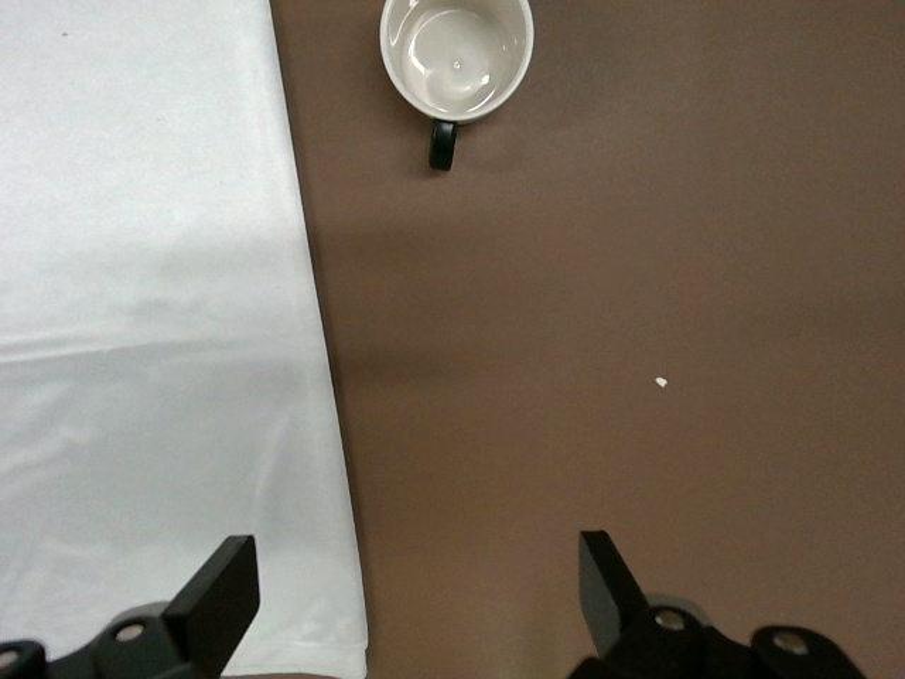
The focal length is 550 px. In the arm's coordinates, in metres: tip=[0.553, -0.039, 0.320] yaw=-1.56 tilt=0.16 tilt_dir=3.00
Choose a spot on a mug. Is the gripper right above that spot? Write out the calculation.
Mug: pixel (457, 55)
Spot straight below the gripper: (448, 307)
Error right in the image ≈ 0.010 m
Error up in the image ≈ 0.199 m
Image right, in the arm's axes = (cos(yaw), sin(yaw)) = (cos(-1.56), sin(-1.56)) = (0.011, -1.000)
Image up, in the arm's axes = (-sin(yaw), cos(yaw)) = (1.000, 0.011)
Move = error right × image right + error up × image up = 0.010 × (0.011, -1.000) + 0.199 × (1.000, 0.011) = (0.199, -0.008) m
Goal = tip + move = (0.553, -0.039) + (0.199, -0.008) = (0.752, -0.047) m
Length of the move = √(0.199² + (-0.008)²) = 0.199 m
Lined up (within 0.02 m)? 0.199 ≥ 0.02, so no
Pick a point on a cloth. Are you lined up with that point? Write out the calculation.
Cloth: pixel (167, 409)
Spot straight below the gripper: (448, 307)
Error right in the image ≈ -0.262 m
Error up in the image ≈ -0.093 m
Image right, in the arm's axes = (cos(yaw), sin(yaw)) = (cos(-1.56), sin(-1.56)) = (0.011, -1.000)
Image up, in the arm's axes = (-sin(yaw), cos(yaw)) = (1.000, 0.011)
Move = error right × image right + error up × image up = -0.262 × (0.011, -1.000) + (-0.093) × (1.000, 0.011) = (-0.096, 0.261) m
Goal = tip + move = (0.553, -0.039) + (-0.096, 0.261) = (0.457, 0.222) m
Length of the move = √((-0.096)² + 0.261²) = 0.278 m
Lined up (within 0.02 m)? 0.278 ≥ 0.02, so no
